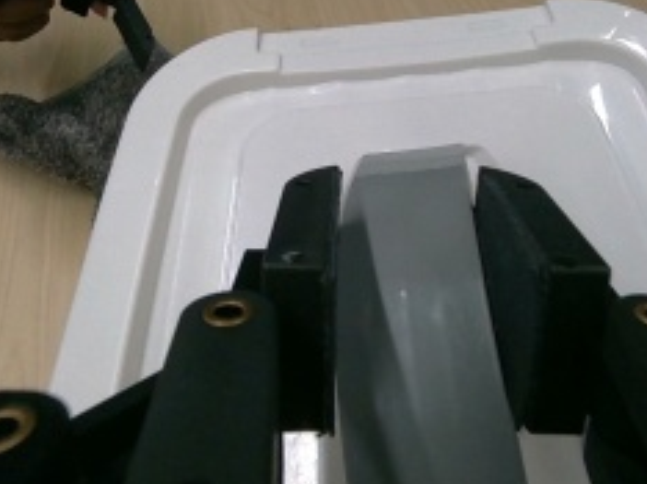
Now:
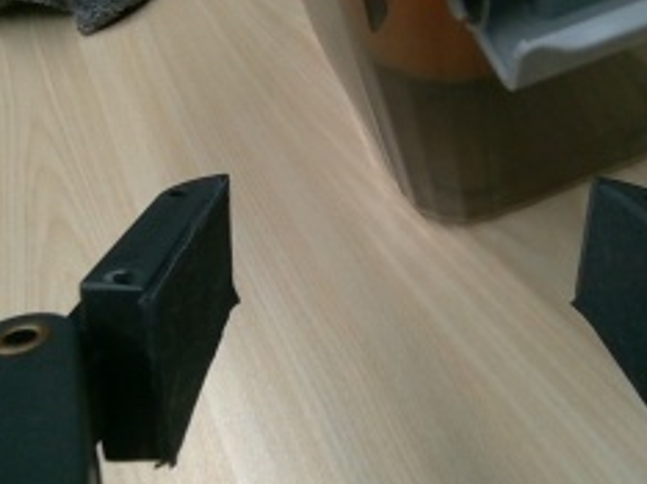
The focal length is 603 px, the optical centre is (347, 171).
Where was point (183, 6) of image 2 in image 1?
hidden
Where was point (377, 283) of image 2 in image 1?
out of view
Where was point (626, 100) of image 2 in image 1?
out of view
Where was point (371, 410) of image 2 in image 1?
out of view
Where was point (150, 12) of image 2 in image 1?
hidden
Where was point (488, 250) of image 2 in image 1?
out of view
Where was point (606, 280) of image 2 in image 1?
on the gripper
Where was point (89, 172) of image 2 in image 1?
hidden
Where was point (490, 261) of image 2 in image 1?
out of view
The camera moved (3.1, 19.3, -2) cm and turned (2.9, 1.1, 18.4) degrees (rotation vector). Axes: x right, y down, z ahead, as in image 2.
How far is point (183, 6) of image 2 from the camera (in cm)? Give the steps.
Same point in image 1: hidden, so can't triangulate
Estimated depth ≈ 38.8 cm
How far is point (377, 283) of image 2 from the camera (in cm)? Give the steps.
Same point in image 1: out of view, so can't triangulate
Estimated depth ≈ 22.2 cm
